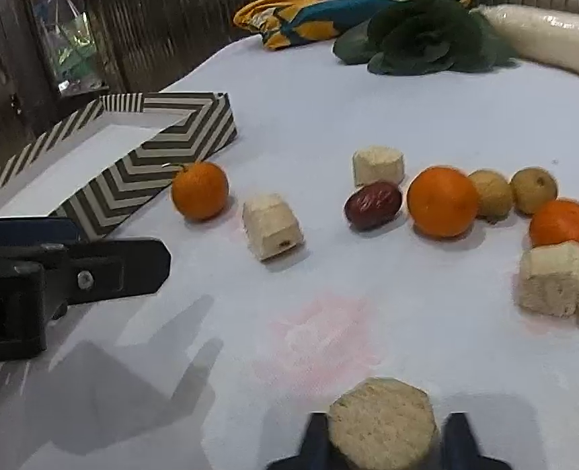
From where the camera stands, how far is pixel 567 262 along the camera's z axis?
0.122 metres

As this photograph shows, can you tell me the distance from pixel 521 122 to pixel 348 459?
10.26 inches

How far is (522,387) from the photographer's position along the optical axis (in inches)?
4.56

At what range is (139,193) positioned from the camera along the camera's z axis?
25.8cm

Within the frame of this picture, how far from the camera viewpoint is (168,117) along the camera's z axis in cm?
35.4

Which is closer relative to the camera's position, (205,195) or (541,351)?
(541,351)

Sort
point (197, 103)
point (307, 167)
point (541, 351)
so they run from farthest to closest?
point (197, 103)
point (307, 167)
point (541, 351)

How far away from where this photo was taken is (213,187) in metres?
0.220

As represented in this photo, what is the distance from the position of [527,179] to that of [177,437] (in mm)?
186

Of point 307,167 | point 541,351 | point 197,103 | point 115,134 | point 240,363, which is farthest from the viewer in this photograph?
point 115,134

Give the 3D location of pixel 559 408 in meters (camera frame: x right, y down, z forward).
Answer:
(0.088, 0.055, 0.106)

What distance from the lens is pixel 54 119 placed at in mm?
1738

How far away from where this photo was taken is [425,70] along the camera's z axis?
349 mm

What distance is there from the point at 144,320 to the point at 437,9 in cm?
35.0

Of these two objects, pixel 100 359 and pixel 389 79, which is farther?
pixel 389 79

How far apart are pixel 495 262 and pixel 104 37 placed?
1298 mm

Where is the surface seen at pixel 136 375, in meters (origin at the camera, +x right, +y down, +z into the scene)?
(-0.066, 0.054, 0.158)

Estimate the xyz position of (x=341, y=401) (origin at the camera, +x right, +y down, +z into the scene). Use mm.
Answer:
(14, 47, 112)

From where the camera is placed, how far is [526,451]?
0.324 ft

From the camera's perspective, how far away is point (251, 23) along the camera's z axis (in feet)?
1.734

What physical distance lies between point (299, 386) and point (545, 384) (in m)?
0.087

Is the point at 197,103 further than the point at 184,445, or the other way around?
the point at 197,103

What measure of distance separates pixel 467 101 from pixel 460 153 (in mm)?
90
